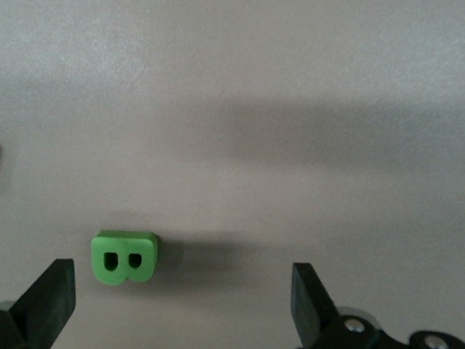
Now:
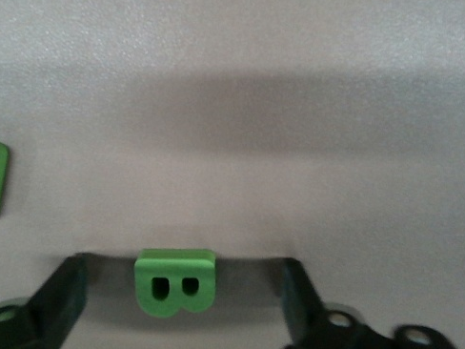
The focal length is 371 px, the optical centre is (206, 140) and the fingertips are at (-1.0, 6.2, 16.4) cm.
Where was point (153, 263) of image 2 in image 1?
[106, 240]
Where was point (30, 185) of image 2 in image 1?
[13, 175]
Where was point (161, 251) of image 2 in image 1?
[114, 231]
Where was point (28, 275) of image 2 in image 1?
[8, 248]
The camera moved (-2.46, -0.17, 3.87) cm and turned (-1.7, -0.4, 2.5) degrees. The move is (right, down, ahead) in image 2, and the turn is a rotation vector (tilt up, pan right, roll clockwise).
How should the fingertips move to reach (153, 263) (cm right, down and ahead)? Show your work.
Match in image 1: (106, 240)
Lens distortion: small
With the camera's turn undone = (106, 240) rotated by (1.7, 0.4, -2.5) degrees = (114, 232)
Parallax in x = 114 − 153 = -39 px
Pixels from centre = 114 − 206 = -92 px
Depth = (focal length × move right − pixels from centre × move ahead) / parallax = (371 × (-2.46) − (-92) × 3.87) / (-39) = (-912.66 − (-356.04)) / (-39) = -556.62 / (-39) = 14.3 cm
Right of the camera = (x − centre x) × depth / focal length = (153 − 206) × 14.3 / 371 = -2.0 cm
Down from the camera = (y − centre y) × depth / focal length = (263 − 140) × 14.3 / 371 = 4.7 cm
Offset = (right, down, depth) − fingertips = (-2.0, 4.7, 14.3) − (-1.0, 6.2, 16.4) = (-1.0, -1.5, -2.1) cm
Between the fingers? maybe
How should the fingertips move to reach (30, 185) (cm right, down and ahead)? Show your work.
Match in image 1: (13, 175)
Lens distortion: small
With the camera's turn undone = (13, 175) rotated by (1.7, 0.4, -2.5) degrees = (18, 172)
Parallax in y = 172 − 185 = -13 px
Pixels from centre = 172 − 140 = 32 px
Depth = (focal length × move down − pixels from centre × move ahead) / parallax = (371 × (-0.17) − 32 × 3.87) / (-13) = (-63.07 − 123.84) / (-13) = -186.91 / (-13) = 14.4 cm
Right of the camera = (x − centre x) × depth / focal length = (30 − 206) × 14.4 / 371 = -6.8 cm
Down from the camera = (y − centre y) × depth / focal length = (185 − 140) × 14.4 / 371 = 1.7 cm
Offset = (right, down, depth) − fingertips = (-6.8, 1.7, 14.4) − (-1.0, 6.2, 16.4) = (-5.8, -4.5, -2.0) cm
Between the fingers? no
